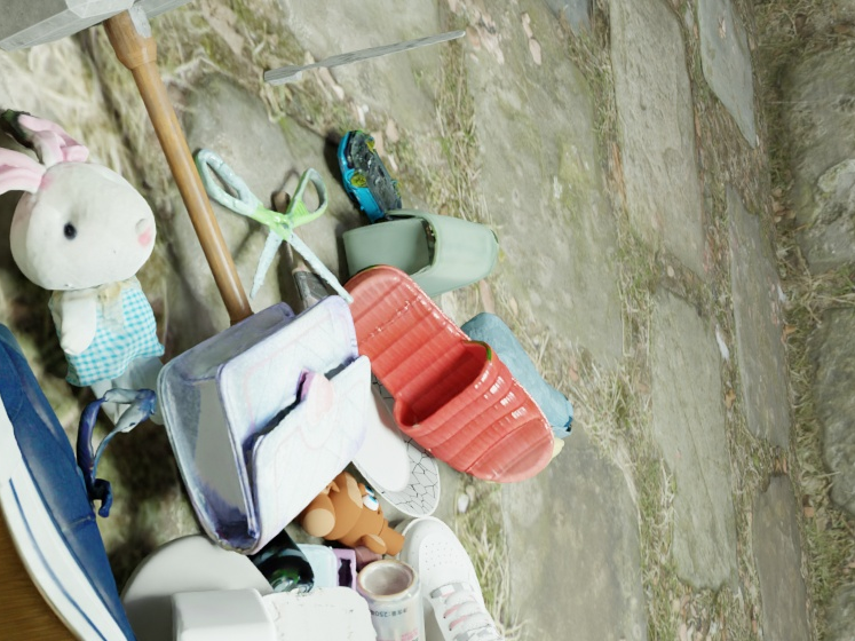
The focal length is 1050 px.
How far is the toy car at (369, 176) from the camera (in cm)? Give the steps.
Edge pixels: (343, 135), (386, 217)
Actual size across the line of sight ≈ 8.4 cm
Apparent size = √((386 − 343)² + (217 − 135)²) = 93 px
Distance from the camera = focal length × actual size ÷ apparent size = 1050 × 8.4 ÷ 93 = 94.8 cm
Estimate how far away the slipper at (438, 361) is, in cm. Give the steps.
Edge pixels: (346, 285), (550, 461)
Actual size across the line of sight ≈ 23.1 cm
Apparent size = √((550 − 346)² + (461 − 285)²) = 269 px
Distance from the camera = focal length × actual size ÷ apparent size = 1050 × 23.1 ÷ 269 = 90.2 cm
